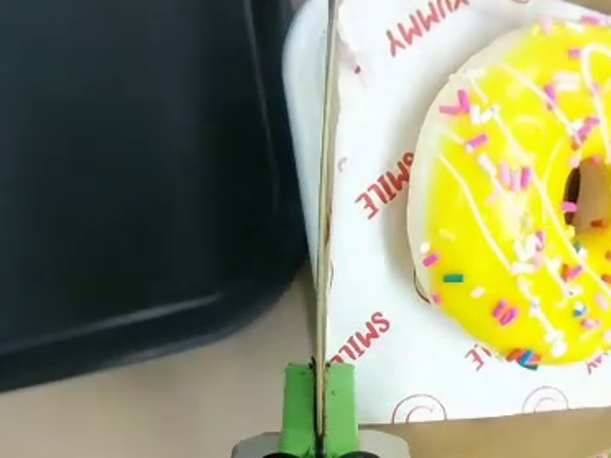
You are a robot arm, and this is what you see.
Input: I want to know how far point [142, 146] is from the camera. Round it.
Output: Approximately 0.23 m
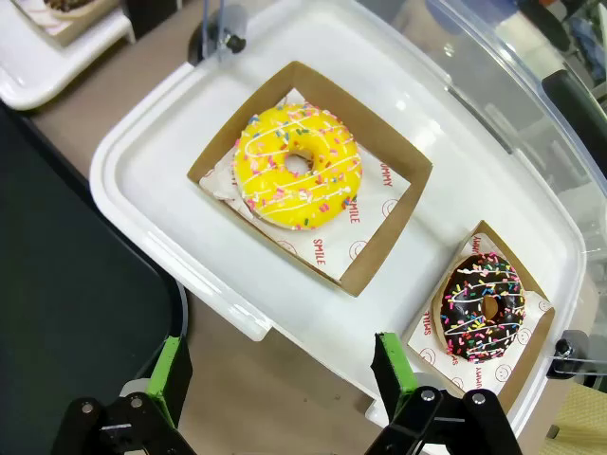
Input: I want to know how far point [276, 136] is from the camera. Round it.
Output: Approximately 0.23 m
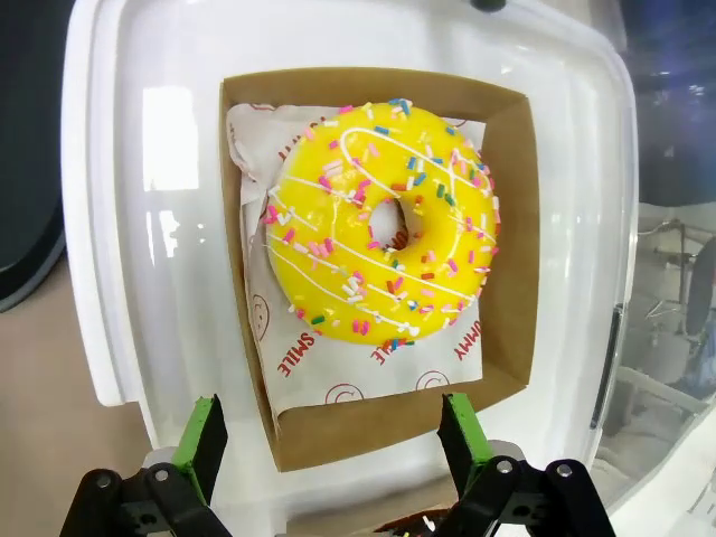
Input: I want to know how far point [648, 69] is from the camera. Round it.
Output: Approximately 0.24 m
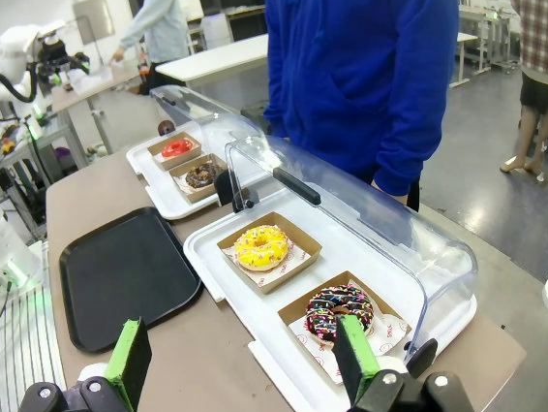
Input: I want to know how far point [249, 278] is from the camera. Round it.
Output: Approximately 0.55 m
